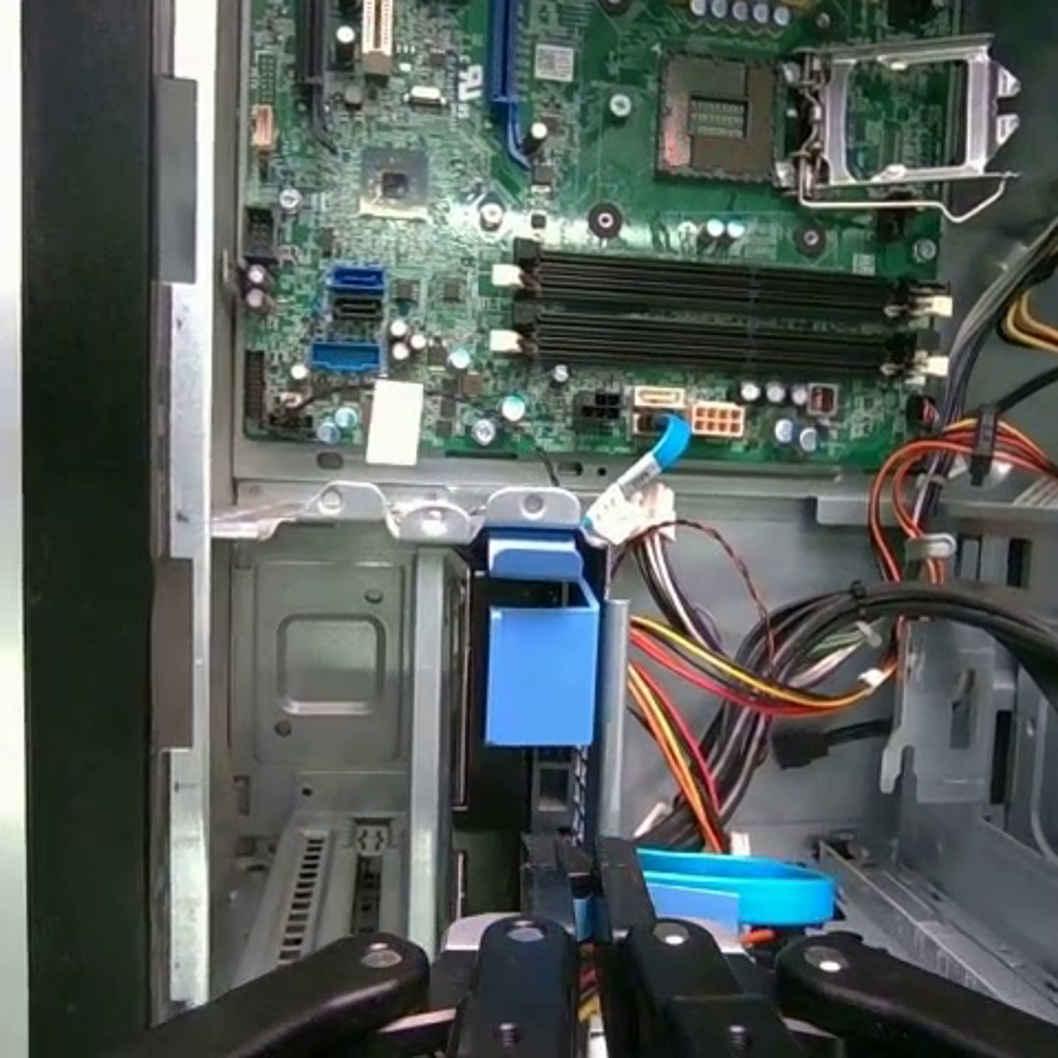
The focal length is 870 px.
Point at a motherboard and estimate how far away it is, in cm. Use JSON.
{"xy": [523, 208], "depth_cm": 29.4}
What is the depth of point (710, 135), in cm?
29.9
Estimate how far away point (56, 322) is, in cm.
13.1
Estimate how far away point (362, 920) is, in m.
0.240
